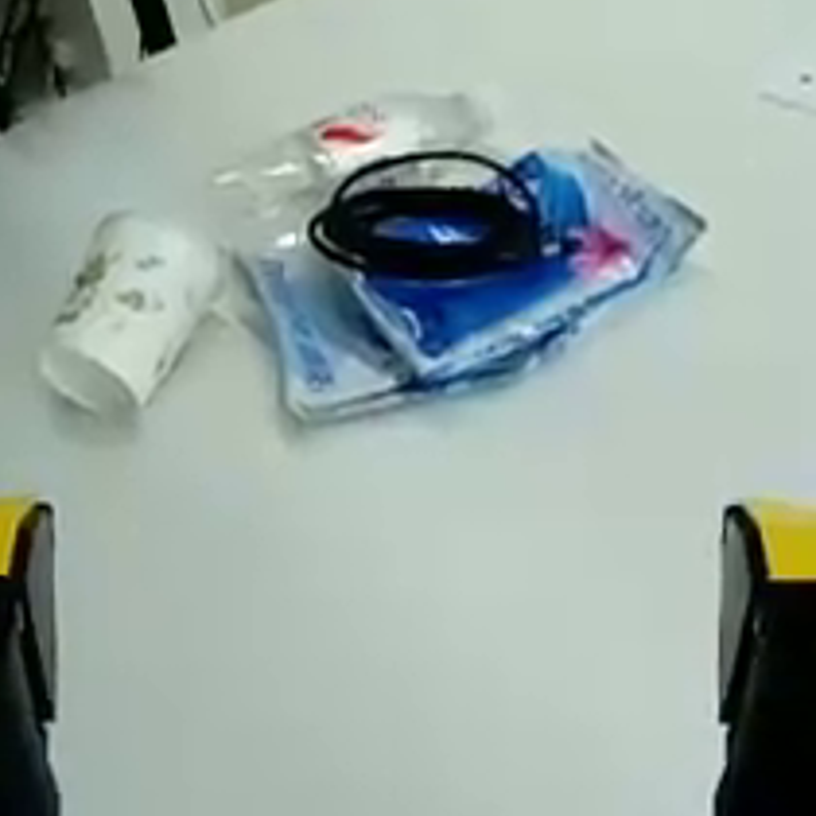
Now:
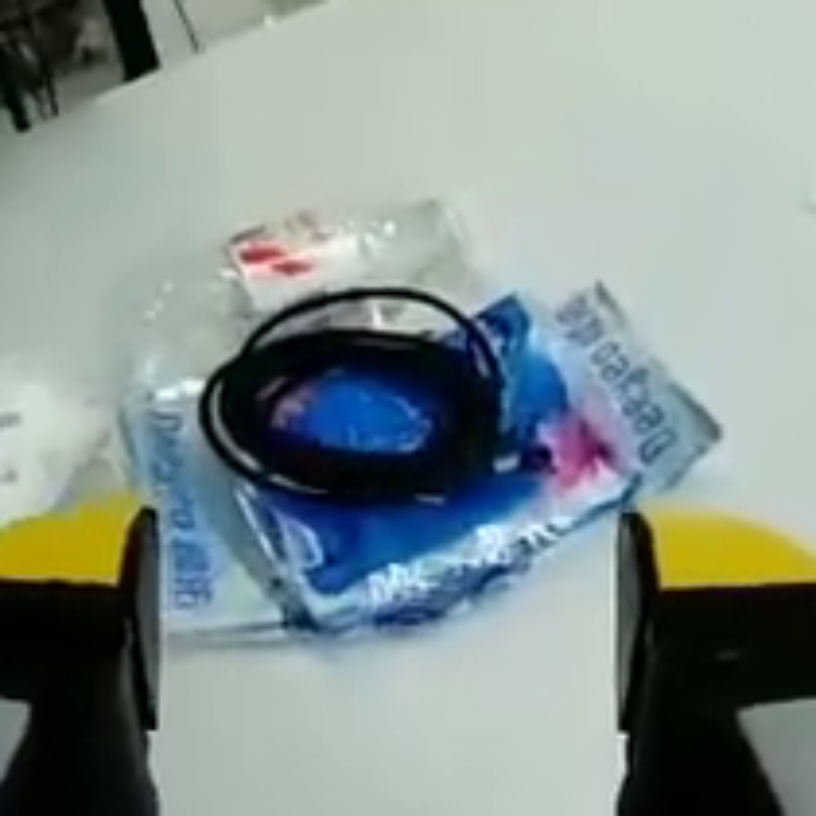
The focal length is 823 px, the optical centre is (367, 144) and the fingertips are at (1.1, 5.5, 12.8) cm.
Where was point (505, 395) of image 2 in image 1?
[541, 208]
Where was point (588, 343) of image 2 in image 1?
[596, 178]
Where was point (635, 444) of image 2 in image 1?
[643, 239]
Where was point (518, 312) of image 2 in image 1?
[539, 163]
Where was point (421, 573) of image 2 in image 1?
[497, 337]
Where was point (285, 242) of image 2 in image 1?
[355, 122]
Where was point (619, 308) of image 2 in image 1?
[613, 156]
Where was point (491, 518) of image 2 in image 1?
[545, 294]
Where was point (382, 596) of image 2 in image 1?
[470, 357]
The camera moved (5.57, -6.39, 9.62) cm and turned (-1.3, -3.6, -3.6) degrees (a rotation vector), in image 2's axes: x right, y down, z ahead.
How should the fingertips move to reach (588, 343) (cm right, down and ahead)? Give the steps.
Same point in image 1: (596, 178)
Lens distortion: small
Corrected for the turn = (596, 178) rotated by (1.3, 3.6, 3.6) degrees = (650, 176)
Shift in y = 176 − 343 = -167 px
Pixels from centre = 176 − 144 = 32 px
Depth = (focal length × move down − pixels from centre × move ahead) ÷ shift = (823 × (-6.39) − 32 × 9.62) ÷ (-167) = (-5258.97 − 307.84) ÷ (-167) = -5566.81 ÷ (-167) = 33.3 cm
Right of the camera ≈ 9.4 cm
Down from the camera ≈ 8.5 cm
Offset = (right, down, depth) − fingertips = (9.4, 8.5, 33.3) − (1.1, 5.5, 12.8) = (8.3, 3.0, 20.5) cm
Would the fingertips close on that exact spot? no
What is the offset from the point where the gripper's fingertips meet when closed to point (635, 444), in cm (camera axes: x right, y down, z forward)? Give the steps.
Same point in image 1: (643, 239)
Lens distortion: too large to triangulate
Estimated depth ≈ 28.0 cm
Right of the camera ≈ 10.0 cm
Down from the camera ≈ 11.2 cm
Offset = (right, down, depth) − fingertips = (10.0, 11.2, 28.0) − (1.1, 5.5, 12.8) = (8.9, 5.7, 15.2) cm
Would the fingertips close on that exact spot? no
